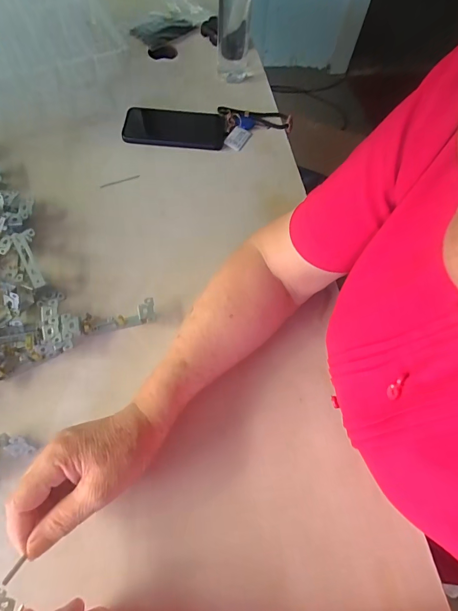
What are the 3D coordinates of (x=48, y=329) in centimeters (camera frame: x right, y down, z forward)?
(-20.8, 2.8, 39.1)

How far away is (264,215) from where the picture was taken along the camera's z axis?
1.893ft

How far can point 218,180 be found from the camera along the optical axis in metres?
0.569

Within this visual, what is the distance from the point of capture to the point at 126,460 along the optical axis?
0.292 metres

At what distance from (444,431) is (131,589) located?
297 mm

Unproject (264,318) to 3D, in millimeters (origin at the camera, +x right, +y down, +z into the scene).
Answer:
(39, 15, 374)

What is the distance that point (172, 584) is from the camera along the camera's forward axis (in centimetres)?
31.0

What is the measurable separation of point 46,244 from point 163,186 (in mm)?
200

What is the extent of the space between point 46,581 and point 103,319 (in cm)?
25.6

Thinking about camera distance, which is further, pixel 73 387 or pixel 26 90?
pixel 26 90

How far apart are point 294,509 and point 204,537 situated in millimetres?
93

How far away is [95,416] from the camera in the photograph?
376 mm

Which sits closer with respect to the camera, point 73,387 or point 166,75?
point 73,387

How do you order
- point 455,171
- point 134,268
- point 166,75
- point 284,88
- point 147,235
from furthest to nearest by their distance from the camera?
point 284,88, point 166,75, point 147,235, point 134,268, point 455,171

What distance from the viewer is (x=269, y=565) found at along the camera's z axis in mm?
323

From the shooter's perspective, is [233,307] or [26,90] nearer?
[233,307]

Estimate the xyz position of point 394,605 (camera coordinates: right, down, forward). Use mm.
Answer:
(150, 273, 309)

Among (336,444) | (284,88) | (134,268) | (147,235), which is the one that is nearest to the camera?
(336,444)

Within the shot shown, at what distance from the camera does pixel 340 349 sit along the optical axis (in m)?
0.300

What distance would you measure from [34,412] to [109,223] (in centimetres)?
27.8

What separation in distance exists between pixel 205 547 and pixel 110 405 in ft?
0.566

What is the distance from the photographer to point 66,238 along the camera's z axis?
1.552ft

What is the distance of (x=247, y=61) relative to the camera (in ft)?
2.161
